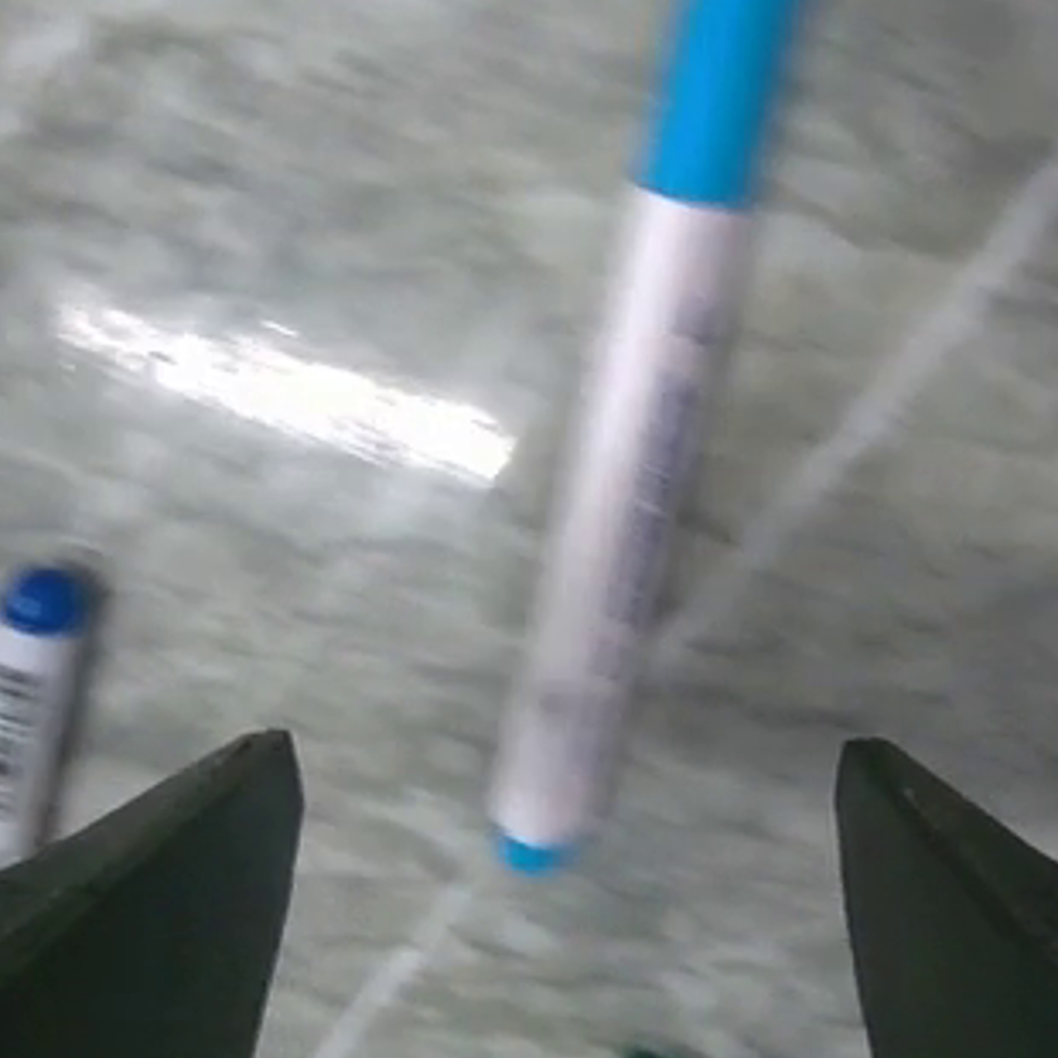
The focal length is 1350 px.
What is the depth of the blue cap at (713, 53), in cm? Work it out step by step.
True span ≈ 1.2 cm
Endpoints: (672, 43), (778, 69)
Span in the image = sqrt((778 - 672)^2 + (69 - 43)^2) = 109 px
Distance from the camera = focal length * true span / span in the image = 1350 * 1.2 / 109 = 14.9 cm
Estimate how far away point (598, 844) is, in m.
0.194
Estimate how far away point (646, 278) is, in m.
0.157
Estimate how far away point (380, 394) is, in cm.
17.6
